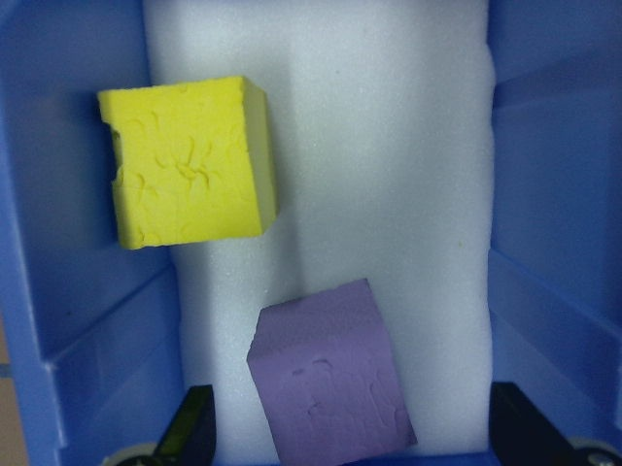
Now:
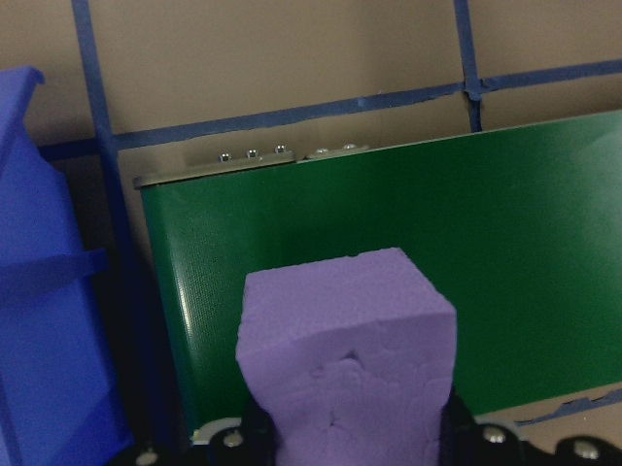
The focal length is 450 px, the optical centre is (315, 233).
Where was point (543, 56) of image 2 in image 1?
out of view
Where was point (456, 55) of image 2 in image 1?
out of view
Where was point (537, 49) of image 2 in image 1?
out of view
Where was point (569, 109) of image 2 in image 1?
out of view
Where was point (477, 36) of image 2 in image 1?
out of view
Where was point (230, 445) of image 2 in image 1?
on the gripper
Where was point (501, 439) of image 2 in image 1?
on the gripper
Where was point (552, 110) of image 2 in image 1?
out of view
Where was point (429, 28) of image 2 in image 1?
out of view
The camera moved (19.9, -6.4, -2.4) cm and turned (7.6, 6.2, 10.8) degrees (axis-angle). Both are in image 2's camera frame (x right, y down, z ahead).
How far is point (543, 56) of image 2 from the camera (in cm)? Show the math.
Same point in image 1: out of view, so can't triangulate
Estimated depth ≈ 29.3 cm
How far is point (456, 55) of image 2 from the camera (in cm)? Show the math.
Same point in image 1: out of view, so can't triangulate
Estimated depth ≈ 28.4 cm
